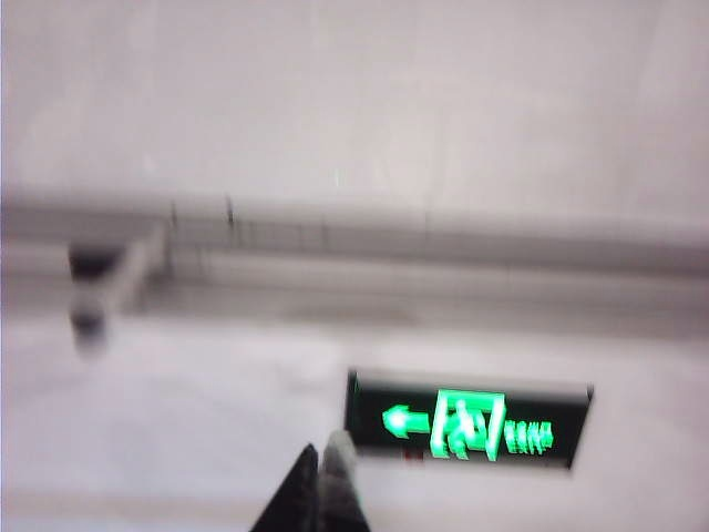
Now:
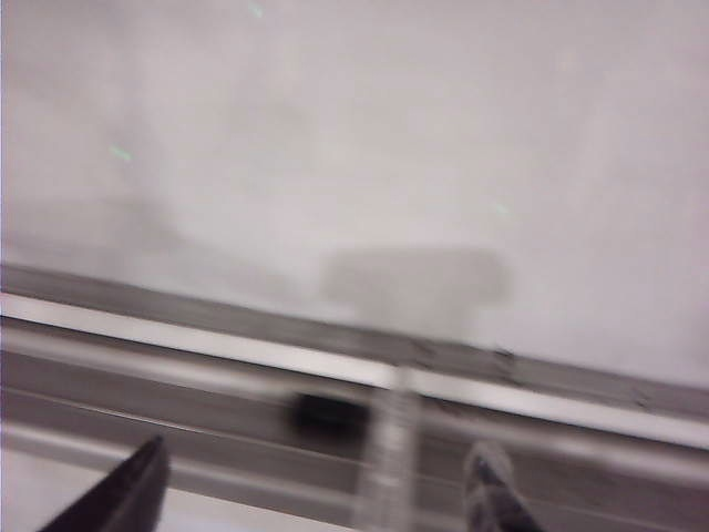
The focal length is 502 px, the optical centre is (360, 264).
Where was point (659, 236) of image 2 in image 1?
[302, 121]
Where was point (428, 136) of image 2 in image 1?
[144, 62]
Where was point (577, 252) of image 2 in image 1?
[259, 137]
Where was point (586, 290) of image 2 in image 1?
[272, 165]
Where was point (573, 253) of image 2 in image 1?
[256, 139]
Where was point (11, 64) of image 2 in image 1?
out of view
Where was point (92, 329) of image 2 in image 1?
out of view
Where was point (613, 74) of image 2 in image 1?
[242, 17]
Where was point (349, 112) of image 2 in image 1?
[90, 49]
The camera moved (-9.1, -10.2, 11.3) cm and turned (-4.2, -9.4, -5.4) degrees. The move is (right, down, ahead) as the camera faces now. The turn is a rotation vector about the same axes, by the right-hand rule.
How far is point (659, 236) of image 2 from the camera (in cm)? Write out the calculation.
In image 1: (302, 121)
Lens distortion: small
Without the rotation = (302, 121) rotated by (4.2, 9.4, 5.4) degrees = (400, 80)
Shift in x = 400 - 659 = -259 px
Pixels from centre = 400 - 360 = 40 px
Depth = (focal length * move right - pixels from centre * move ahead) / shift = (502 * (-9.1) - 40 * 11.3) / (-259) = (-4568.2 - 452) / (-259) = -5020.2 / (-259) = 19.4 cm
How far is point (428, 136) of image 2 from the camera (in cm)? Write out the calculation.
In image 1: (144, 62)
Lens distortion: small
Without the rotation = (144, 62) rotated by (4.2, 9.4, 5.4) degrees = (251, 14)
Shift in x = 251 - 428 = -177 px
Pixels from centre = 251 - 360 = -109 px
Depth = (focal length * move right - pixels from centre * move ahead) / shift = (502 * (-9.1) - (-109) * 11.3) / (-177) = (-4568.2 - (-1231.7)) / (-177) = -3336.5 / (-177) = 18.9 cm
